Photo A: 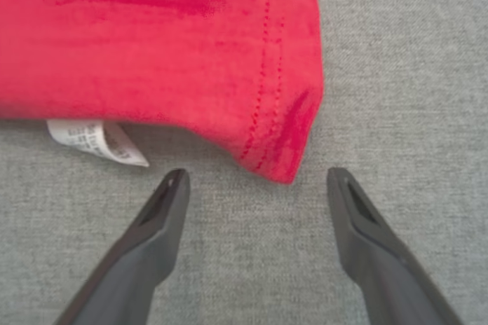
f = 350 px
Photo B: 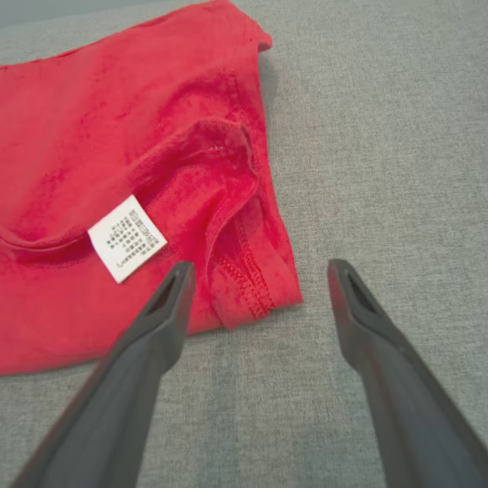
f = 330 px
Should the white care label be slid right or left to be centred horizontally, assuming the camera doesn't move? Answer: Right
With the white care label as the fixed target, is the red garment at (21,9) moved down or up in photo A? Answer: Down
